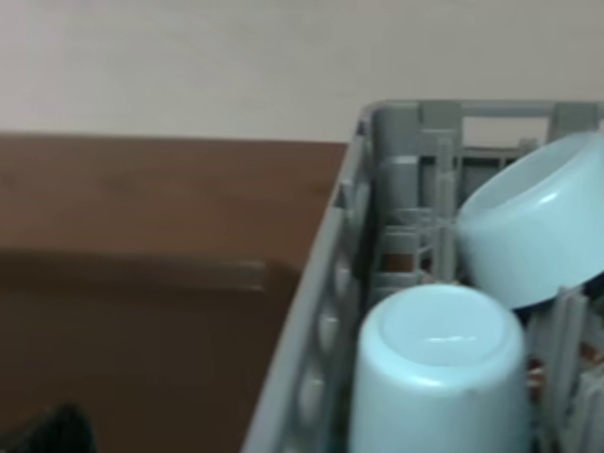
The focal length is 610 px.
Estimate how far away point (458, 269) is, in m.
0.36
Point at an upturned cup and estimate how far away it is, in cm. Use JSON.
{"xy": [441, 410], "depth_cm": 19.4}
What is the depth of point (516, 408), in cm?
20.7
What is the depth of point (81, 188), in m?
0.55
